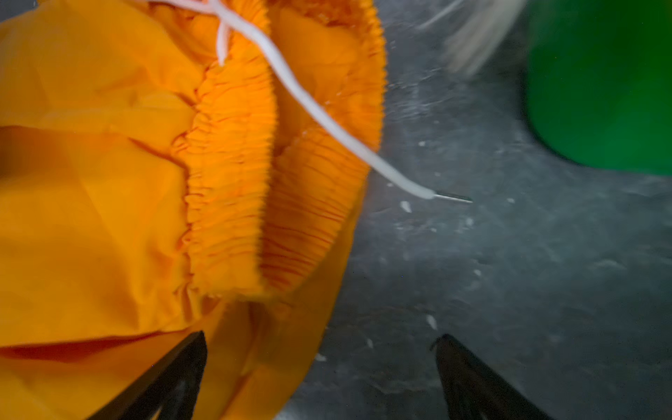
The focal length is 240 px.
Compare the spot at (497, 401) with the spot at (478, 276): which one is closer to the camera?
A) the spot at (478, 276)
B) the spot at (497, 401)
B)
I want to know how far the spot at (543, 320) is from the camera.
A) 7 centimeters
B) 31 centimeters
C) 11 centimeters
D) 19 centimeters
C)
What depth does the camera see the spot at (291, 331) at?
A) 24 centimeters
B) 12 centimeters
C) 50 centimeters
B)
What's the depth to the spot at (392, 403)?
A) 28 centimeters
B) 11 centimeters
C) 44 centimeters
D) 18 centimeters
B)
is the spot at (144, 63) further away than 20 centimeters from cam
A) Yes
B) No
B)
